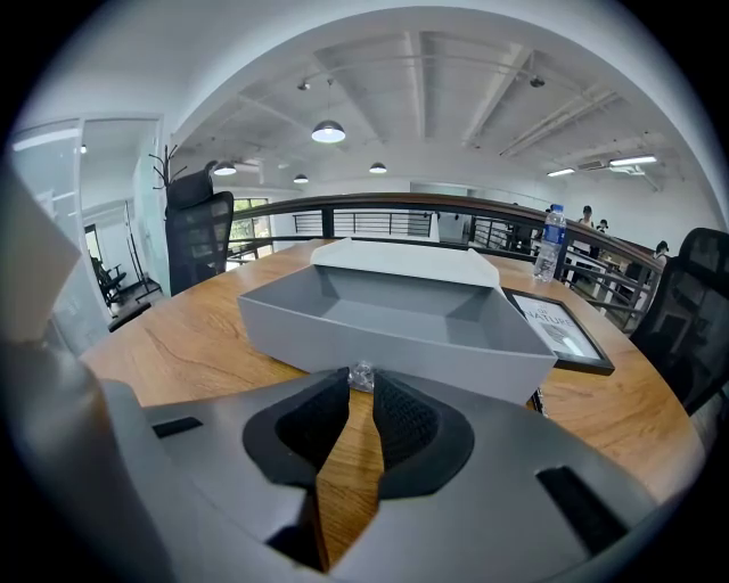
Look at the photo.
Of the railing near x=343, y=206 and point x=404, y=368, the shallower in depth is point x=404, y=368.
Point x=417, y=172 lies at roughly 490 cm from the camera.
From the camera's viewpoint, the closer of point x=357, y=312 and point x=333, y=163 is point x=357, y=312.
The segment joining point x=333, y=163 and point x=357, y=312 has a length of 692 cm.
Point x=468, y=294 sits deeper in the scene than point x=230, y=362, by 5 cm.
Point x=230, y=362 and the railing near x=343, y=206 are 87 cm apart.
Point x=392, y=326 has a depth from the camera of 20 cm.
